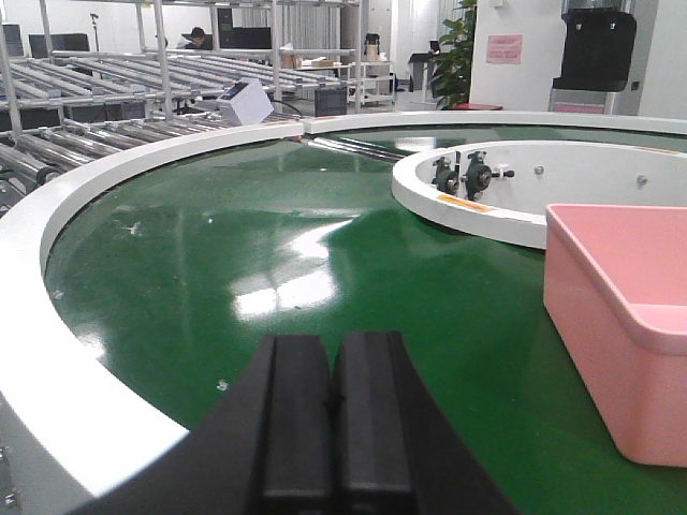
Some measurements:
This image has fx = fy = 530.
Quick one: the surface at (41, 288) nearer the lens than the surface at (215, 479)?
no
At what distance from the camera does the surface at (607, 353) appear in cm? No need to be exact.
36 cm
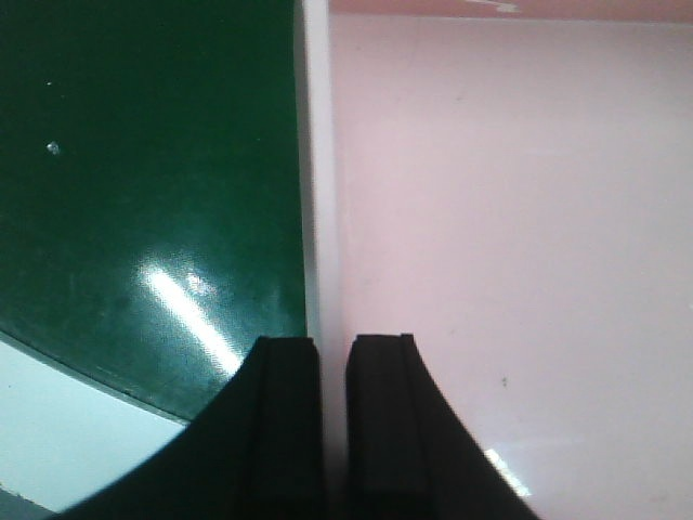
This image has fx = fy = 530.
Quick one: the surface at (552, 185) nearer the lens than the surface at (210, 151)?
yes
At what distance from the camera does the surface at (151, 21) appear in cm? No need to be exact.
39 cm
